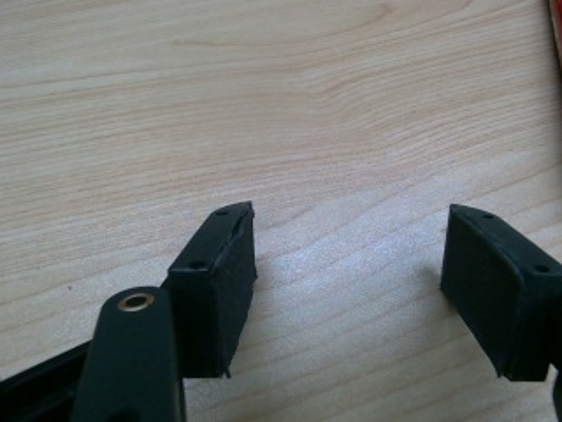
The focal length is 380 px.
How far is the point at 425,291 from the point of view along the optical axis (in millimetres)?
104

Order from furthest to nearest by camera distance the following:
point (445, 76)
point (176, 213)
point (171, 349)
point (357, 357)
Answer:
point (445, 76), point (176, 213), point (357, 357), point (171, 349)

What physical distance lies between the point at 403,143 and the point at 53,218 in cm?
11.7

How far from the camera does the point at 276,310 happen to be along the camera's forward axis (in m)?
0.10

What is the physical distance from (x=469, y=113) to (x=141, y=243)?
122 mm

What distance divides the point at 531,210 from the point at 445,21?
0.10 m

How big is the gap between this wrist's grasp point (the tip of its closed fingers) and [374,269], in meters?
0.01

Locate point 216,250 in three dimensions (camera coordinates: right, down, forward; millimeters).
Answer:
(-12, 8, 75)

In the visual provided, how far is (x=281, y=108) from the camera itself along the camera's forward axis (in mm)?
143

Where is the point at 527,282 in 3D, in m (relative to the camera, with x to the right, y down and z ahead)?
(0.039, 0.011, 0.057)

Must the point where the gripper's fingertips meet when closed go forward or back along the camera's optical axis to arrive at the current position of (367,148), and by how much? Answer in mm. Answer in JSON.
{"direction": "forward", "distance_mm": 18}

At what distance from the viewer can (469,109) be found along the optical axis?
0.14 metres

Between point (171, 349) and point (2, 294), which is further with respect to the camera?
point (2, 294)

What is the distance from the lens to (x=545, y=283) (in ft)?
0.19

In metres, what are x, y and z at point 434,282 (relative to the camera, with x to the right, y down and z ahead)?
(0.044, 0.020, 0.106)

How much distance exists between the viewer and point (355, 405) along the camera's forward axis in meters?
0.09

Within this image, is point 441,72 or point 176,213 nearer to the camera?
point 176,213

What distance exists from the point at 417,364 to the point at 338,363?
2.0 centimetres

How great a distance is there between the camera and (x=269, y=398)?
9.4cm

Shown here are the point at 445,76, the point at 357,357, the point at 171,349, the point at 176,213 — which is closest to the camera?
the point at 171,349

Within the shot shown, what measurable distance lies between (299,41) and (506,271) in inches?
5.25

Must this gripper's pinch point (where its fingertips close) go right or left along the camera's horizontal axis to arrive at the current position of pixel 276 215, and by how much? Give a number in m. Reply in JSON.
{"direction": "left", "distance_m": 0.020}

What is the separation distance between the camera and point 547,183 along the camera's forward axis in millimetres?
119

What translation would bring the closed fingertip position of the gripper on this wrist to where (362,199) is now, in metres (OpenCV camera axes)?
(0.007, -0.011, 0.008)

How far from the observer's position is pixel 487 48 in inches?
6.06

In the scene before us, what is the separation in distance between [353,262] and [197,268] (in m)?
0.05

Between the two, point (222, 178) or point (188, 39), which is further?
point (188, 39)
